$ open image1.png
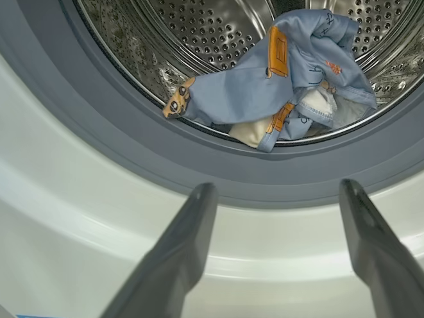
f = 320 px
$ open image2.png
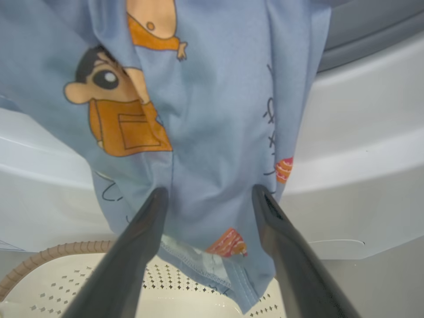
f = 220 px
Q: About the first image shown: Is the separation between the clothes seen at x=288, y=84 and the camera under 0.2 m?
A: no
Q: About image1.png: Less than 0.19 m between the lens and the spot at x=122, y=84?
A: no
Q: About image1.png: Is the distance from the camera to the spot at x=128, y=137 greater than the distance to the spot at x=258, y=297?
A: no
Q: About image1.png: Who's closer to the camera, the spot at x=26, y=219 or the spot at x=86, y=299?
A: the spot at x=26, y=219
